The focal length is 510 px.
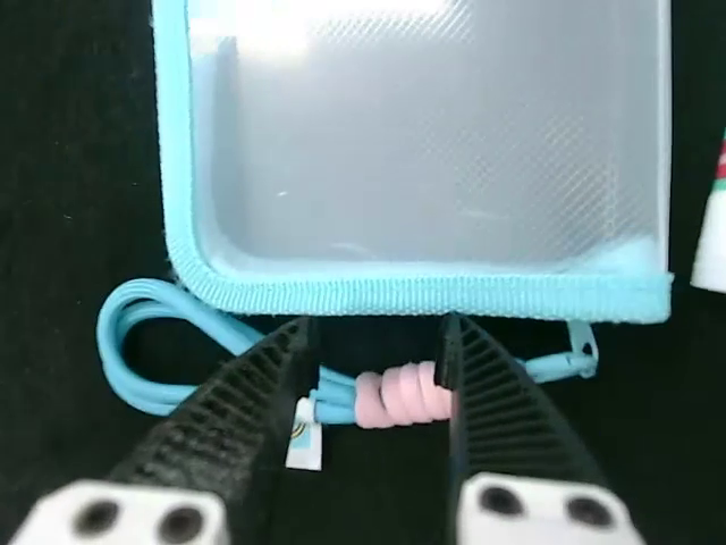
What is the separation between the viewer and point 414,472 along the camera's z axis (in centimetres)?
15.5

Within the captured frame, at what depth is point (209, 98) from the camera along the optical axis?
16.3 centimetres

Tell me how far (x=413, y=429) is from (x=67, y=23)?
176 millimetres

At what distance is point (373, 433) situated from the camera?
158 millimetres

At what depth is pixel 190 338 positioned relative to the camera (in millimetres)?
174

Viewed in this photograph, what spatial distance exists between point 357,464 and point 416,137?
3.95 inches

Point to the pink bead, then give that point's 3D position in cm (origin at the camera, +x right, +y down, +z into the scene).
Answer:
(398, 394), at (1.2, 3.6, 14.7)

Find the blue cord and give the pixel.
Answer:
(111, 334)

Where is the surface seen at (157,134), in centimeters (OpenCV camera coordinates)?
(-6.6, -4.4, 17.3)

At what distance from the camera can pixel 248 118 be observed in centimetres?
16.1

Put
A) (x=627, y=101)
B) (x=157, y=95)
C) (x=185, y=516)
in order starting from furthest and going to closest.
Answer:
(x=157, y=95) > (x=627, y=101) > (x=185, y=516)

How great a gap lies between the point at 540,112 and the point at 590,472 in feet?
0.309

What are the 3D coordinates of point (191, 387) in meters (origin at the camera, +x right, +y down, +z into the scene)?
(-0.054, 0.039, 0.168)

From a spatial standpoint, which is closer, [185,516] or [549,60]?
[185,516]

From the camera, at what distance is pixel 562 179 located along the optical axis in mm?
139

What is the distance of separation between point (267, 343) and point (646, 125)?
10.9 centimetres

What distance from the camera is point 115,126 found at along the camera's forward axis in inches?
6.94

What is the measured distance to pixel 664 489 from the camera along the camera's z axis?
135 millimetres
